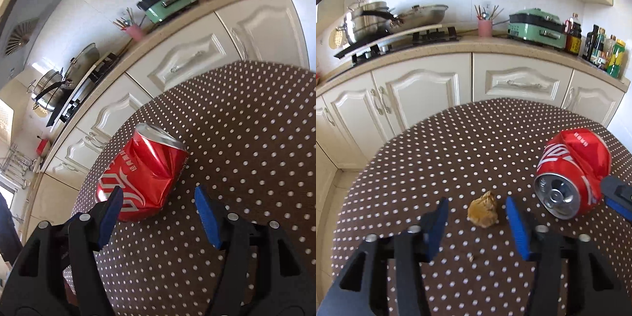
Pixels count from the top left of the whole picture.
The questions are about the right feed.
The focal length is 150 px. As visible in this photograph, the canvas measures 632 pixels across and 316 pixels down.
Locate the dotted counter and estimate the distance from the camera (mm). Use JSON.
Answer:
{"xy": [476, 136], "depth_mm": 206}

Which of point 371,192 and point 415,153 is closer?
point 371,192

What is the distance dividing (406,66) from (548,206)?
1.934ft

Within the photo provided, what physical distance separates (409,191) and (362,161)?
3.346 ft

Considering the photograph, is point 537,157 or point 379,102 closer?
point 537,157

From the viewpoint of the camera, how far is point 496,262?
0.352 ft

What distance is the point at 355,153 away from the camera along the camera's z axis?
0.800 meters

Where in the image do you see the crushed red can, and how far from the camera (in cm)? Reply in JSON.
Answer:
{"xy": [571, 175], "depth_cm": 10.1}

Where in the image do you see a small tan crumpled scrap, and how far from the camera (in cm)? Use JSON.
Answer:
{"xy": [482, 212], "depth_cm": 12.4}

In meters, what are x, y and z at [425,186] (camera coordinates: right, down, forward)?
(-0.054, 0.031, 0.158)

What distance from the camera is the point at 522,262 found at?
10.6 centimetres

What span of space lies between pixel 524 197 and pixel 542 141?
3.76 inches

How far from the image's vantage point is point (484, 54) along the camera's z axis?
0.424 meters

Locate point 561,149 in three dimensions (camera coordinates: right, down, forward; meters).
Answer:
(0.084, -0.008, 0.126)

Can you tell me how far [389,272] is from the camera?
93mm

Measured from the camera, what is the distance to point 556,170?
11.2 centimetres

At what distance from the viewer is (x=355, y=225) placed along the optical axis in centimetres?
12.0

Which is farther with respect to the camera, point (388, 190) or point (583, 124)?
point (583, 124)

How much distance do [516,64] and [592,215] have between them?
0.515 meters

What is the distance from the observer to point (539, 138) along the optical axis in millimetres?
205
